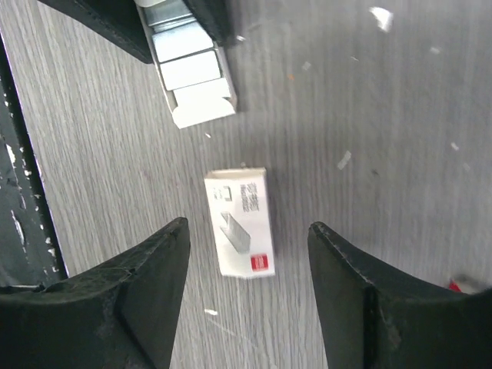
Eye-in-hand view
How far to the left or right of where the gripper is pointing is the white staple-box sleeve in centimeters? Digits only. Positive means left. Answer: 0.4
What's the forward offset of the white staple-box sleeve from the fingertips along the tool axis in centimeters? Digits only. Answer: 1.1
